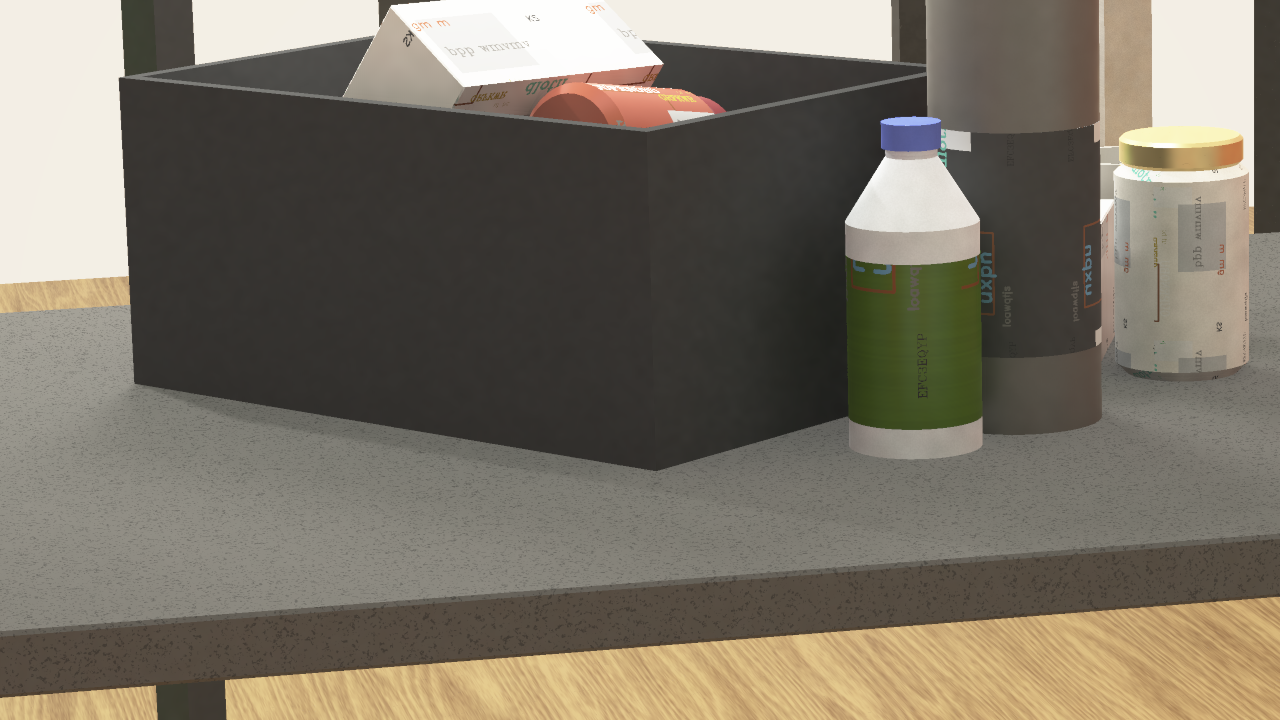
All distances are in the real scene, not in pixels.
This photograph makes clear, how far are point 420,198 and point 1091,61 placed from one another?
34.9 cm

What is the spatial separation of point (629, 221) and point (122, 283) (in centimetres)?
474.0

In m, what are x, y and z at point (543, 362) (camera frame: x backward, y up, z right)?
(-2.250, -0.001, -0.049)

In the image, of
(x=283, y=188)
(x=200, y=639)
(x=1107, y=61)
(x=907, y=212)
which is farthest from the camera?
(x=1107, y=61)

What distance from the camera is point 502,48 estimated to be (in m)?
2.371

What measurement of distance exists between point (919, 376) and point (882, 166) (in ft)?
0.349

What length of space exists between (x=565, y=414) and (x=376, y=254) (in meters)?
0.147

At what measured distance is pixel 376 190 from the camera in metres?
2.308

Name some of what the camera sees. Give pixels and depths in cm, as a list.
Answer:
- jar [1181, 253]: 236.6 cm

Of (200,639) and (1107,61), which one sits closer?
(200,639)

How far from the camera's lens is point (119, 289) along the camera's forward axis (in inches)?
268.48

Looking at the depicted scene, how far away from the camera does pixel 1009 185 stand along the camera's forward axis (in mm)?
2244

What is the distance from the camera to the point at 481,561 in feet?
6.698

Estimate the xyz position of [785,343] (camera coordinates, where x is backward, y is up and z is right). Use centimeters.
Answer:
(-227.8, 0.8, 7.4)

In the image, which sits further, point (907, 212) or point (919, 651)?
point (919, 651)

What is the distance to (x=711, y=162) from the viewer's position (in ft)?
7.275

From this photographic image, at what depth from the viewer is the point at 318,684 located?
459.2 cm

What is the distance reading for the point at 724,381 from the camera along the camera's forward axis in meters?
2.244
